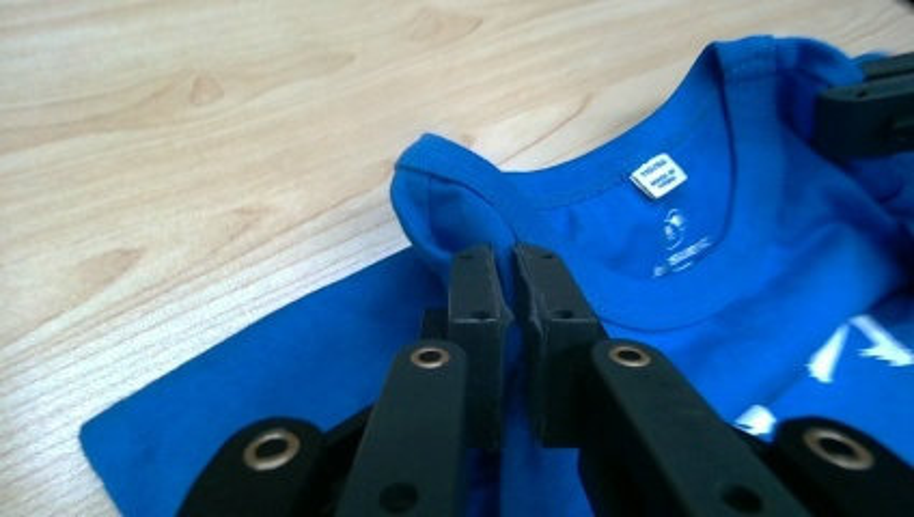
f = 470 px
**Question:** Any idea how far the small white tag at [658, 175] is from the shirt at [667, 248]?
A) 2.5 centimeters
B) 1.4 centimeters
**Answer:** A

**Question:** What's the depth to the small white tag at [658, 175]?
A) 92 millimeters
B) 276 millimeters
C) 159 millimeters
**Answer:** C

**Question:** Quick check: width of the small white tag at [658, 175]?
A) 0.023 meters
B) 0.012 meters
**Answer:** B

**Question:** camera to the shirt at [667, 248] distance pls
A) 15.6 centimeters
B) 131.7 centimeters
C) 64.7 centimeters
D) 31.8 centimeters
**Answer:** A

